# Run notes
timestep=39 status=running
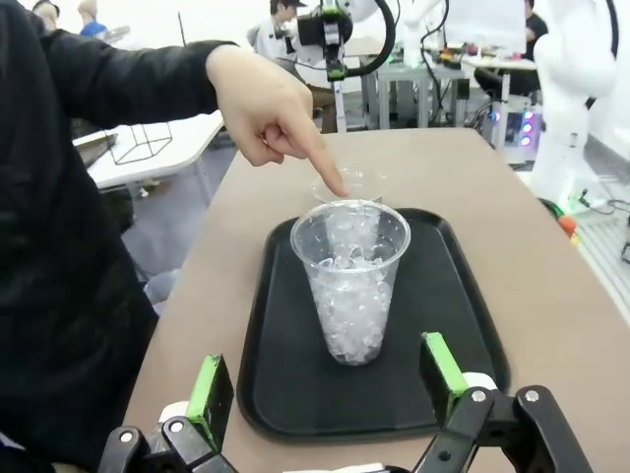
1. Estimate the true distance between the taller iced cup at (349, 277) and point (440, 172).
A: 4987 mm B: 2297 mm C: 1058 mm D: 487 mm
D
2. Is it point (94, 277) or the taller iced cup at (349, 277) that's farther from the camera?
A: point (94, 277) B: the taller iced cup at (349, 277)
A
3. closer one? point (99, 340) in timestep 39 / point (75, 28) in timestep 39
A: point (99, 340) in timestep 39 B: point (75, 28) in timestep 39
A
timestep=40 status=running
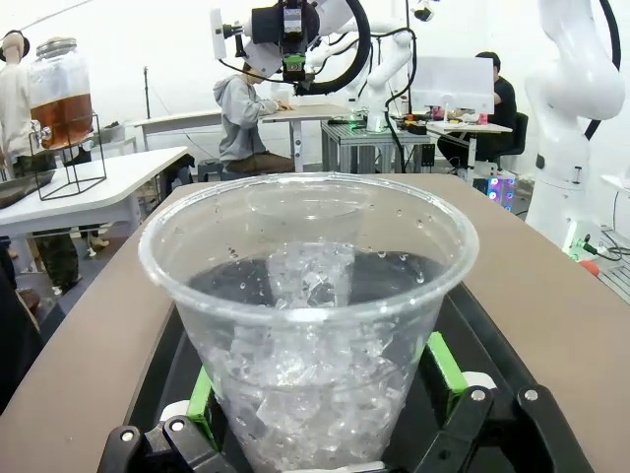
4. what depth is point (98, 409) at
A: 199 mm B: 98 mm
A
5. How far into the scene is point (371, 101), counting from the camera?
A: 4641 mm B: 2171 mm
B
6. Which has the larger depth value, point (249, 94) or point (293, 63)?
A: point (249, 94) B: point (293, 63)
A
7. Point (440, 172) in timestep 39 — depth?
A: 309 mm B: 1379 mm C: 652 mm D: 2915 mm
C
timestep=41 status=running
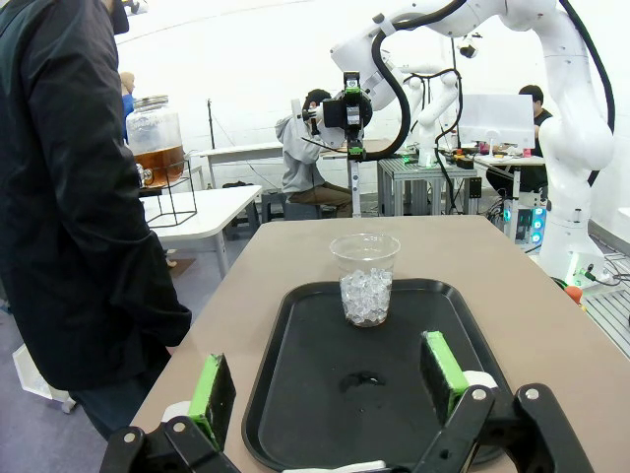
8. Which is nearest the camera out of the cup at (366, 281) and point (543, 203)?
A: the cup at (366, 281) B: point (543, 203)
A
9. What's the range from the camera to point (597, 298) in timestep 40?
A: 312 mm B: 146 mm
A
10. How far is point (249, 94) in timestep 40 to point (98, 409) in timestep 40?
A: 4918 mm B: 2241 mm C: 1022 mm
B
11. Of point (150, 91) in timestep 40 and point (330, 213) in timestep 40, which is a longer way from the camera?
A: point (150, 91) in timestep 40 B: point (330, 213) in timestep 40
A
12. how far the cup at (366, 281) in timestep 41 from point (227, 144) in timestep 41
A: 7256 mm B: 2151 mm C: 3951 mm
C
